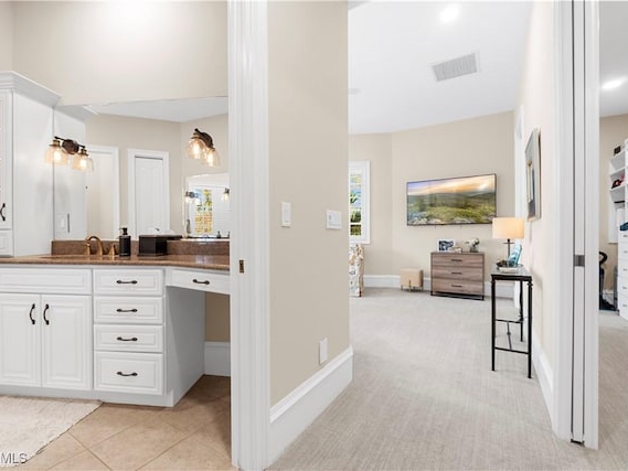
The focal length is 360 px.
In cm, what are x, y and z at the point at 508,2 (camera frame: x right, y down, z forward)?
(164, -197, 307)

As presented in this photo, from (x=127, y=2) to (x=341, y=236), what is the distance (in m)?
2.40

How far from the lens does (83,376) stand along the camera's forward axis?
2.15m

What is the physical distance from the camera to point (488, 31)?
3.51m

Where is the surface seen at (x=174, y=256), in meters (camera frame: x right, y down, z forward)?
(-1.02, 0.15, 2.58)

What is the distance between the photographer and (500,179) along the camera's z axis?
19.5 feet

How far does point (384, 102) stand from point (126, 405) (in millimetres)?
4948

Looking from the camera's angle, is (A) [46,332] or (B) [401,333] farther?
(B) [401,333]

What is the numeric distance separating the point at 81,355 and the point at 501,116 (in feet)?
21.0

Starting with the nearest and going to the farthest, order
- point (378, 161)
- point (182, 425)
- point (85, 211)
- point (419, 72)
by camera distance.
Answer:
point (182, 425) < point (85, 211) < point (419, 72) < point (378, 161)

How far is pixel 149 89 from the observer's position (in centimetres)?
268

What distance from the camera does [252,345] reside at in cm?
154

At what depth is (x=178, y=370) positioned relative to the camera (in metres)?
2.24

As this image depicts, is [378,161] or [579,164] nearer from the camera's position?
[579,164]

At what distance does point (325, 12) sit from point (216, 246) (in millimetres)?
1733

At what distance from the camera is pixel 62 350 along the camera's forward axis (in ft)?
7.12

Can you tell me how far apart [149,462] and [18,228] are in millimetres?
1982

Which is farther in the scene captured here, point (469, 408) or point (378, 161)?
point (378, 161)

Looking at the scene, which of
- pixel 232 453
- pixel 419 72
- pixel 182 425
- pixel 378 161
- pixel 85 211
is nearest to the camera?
pixel 232 453

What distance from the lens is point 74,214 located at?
289cm

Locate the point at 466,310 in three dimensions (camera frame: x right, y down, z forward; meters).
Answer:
(2.02, 1.00, 4.82)

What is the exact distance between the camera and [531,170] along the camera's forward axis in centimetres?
290

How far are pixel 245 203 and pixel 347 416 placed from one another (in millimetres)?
1361
